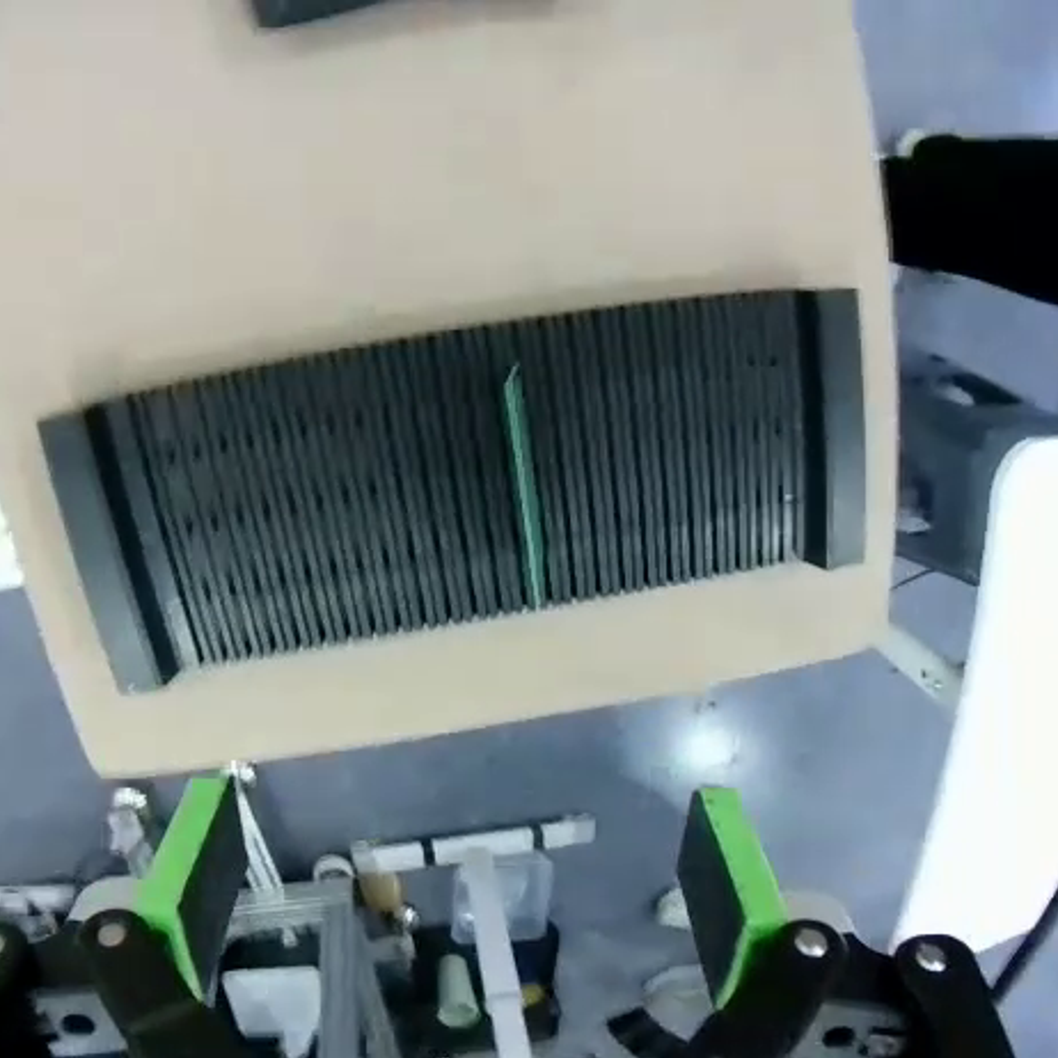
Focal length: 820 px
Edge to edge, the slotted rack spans 0.176 meters.
